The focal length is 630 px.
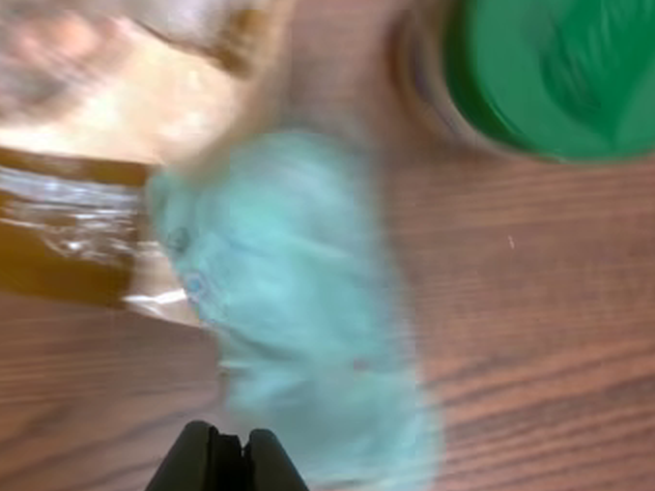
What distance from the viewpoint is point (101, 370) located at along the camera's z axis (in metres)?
0.250

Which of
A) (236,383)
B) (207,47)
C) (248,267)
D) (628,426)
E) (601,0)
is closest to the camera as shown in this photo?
(601,0)

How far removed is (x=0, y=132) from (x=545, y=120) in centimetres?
16.3

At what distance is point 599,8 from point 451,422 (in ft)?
0.567

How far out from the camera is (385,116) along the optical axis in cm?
24.1

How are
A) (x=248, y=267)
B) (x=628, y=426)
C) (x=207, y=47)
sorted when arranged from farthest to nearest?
1. (x=628, y=426)
2. (x=248, y=267)
3. (x=207, y=47)

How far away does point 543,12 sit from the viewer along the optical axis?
6.14 inches

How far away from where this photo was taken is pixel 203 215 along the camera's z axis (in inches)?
8.72

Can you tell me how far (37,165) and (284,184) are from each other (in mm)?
88

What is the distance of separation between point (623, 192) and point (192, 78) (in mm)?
169

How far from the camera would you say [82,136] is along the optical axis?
0.200 meters

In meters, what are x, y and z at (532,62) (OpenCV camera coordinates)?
(0.048, -0.044, 0.158)

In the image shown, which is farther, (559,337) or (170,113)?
(559,337)

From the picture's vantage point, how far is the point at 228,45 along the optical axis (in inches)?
7.88

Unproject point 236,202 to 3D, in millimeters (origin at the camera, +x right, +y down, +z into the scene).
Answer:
(-33, -16, 225)

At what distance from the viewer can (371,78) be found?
238 mm

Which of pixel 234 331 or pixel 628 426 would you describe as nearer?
pixel 234 331

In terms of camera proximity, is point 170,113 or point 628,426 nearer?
point 170,113

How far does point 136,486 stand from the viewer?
26.3 cm

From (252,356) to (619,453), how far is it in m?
0.159

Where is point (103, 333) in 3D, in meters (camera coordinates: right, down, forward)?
(-0.092, 0.036, 0.247)

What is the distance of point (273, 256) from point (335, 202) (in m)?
0.032

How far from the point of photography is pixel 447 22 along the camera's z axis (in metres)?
0.171
